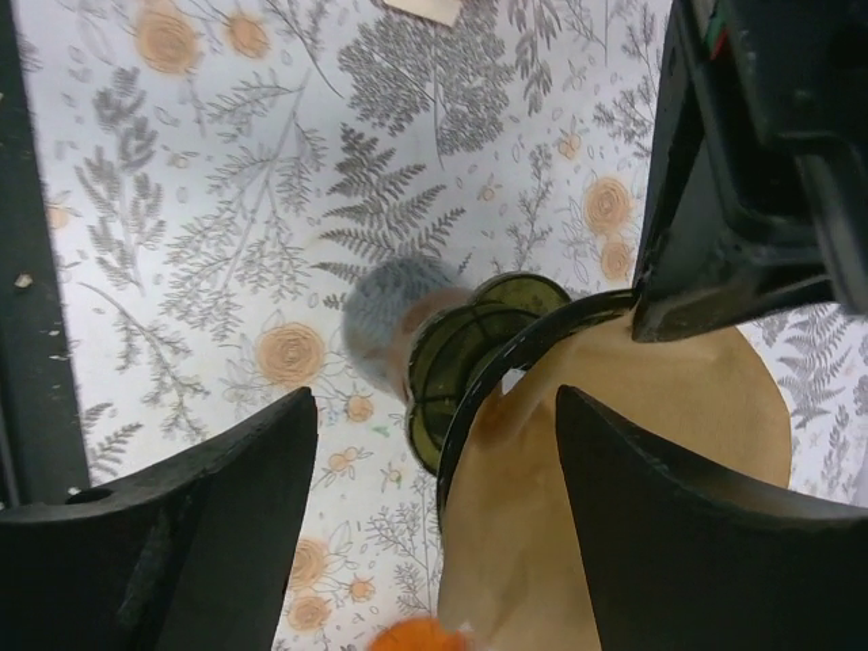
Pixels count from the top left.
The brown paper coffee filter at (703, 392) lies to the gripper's right.
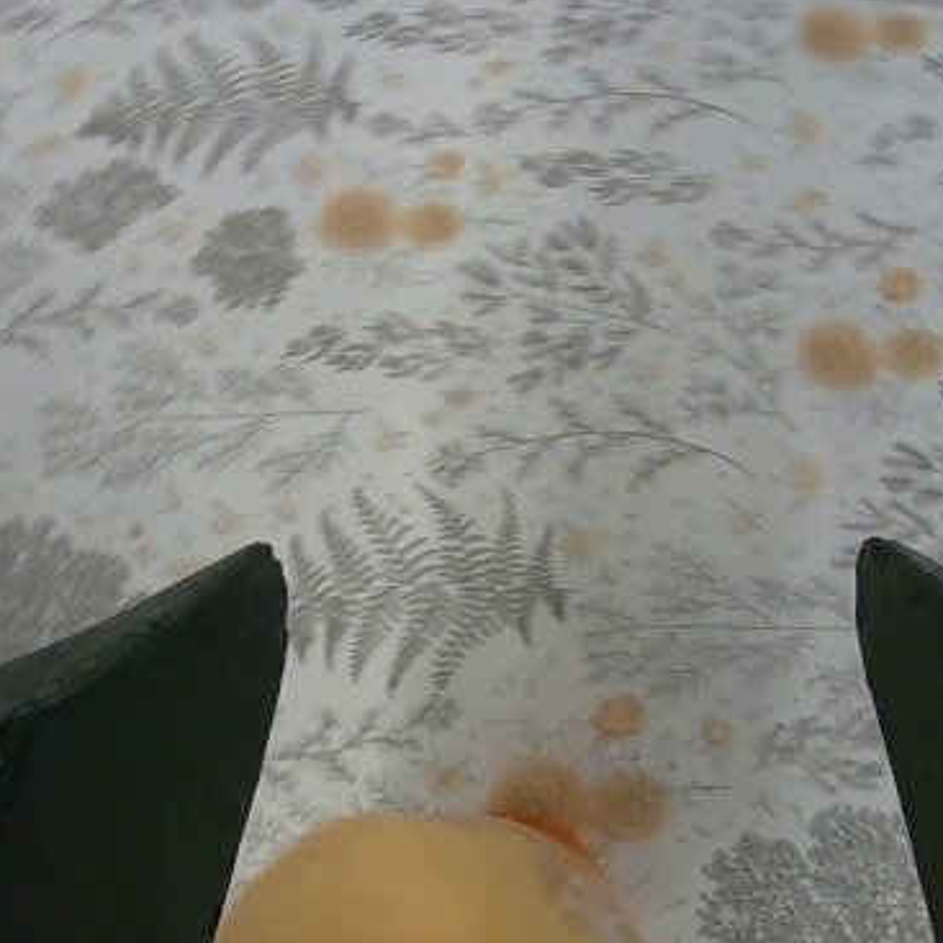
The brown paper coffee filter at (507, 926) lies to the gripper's left.
